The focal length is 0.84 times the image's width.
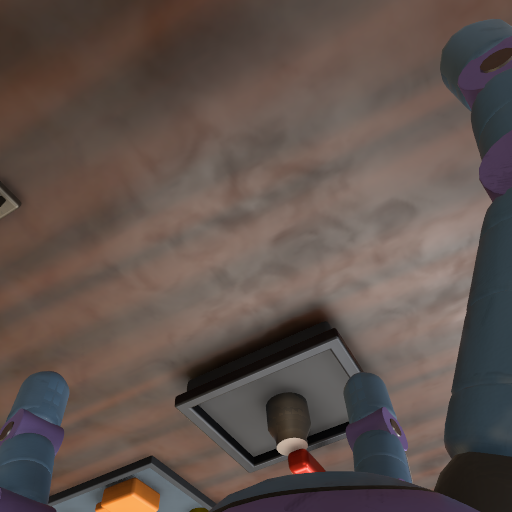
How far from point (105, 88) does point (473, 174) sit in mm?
205

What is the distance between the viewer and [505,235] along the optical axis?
2.80 inches

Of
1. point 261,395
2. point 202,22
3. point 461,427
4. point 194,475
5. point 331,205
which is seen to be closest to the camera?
point 461,427

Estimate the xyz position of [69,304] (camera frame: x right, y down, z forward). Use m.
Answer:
(-0.123, 0.032, 0.285)

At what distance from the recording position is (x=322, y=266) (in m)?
0.28

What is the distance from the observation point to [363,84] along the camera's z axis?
0.713ft

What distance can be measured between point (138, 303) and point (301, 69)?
17.6cm

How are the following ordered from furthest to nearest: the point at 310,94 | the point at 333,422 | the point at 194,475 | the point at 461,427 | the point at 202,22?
the point at 194,475
the point at 333,422
the point at 310,94
the point at 202,22
the point at 461,427

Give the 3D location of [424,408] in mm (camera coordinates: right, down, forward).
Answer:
(146, 132, 374)

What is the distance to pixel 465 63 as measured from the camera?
0.384ft

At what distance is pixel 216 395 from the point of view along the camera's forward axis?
30.7 cm

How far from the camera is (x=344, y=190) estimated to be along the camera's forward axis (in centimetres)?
25.0

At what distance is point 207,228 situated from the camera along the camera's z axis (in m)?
0.26

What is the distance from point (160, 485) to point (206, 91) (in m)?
0.36

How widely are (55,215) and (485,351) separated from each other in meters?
0.24

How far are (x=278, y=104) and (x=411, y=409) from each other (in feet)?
0.94

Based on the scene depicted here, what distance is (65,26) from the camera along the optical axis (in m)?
0.20

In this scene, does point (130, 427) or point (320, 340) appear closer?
point (320, 340)

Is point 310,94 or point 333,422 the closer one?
point 310,94

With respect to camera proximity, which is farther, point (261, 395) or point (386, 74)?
point (261, 395)

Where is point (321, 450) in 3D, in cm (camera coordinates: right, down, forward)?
(6.1, 18.0, 40.1)

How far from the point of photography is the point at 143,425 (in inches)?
14.30
